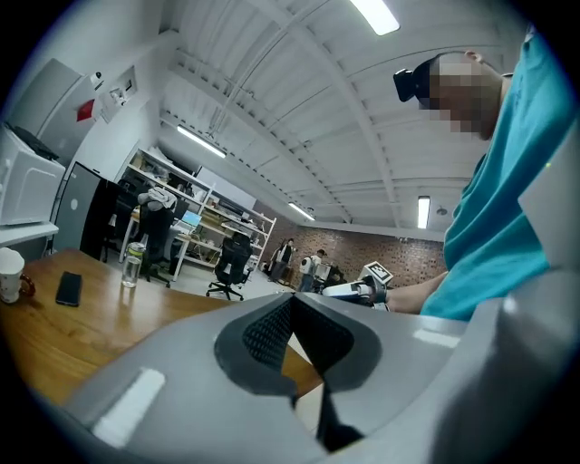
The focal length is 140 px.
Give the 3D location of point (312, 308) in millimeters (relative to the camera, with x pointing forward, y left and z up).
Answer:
(83, -13, -53)

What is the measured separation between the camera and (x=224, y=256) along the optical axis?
74.21 inches

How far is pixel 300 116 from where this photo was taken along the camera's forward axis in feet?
6.104

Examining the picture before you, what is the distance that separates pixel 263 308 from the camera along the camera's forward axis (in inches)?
3.04

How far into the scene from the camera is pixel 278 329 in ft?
0.271

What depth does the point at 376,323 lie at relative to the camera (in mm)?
56

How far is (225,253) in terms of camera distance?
6.175 ft

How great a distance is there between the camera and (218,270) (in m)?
1.864

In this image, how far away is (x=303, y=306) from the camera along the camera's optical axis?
0.091 meters

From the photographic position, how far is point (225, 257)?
188.2 centimetres

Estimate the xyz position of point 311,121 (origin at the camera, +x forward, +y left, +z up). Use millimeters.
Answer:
(1894, -308, 1743)

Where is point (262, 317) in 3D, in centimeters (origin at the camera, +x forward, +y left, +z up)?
(7.0, 1.7, -5.1)
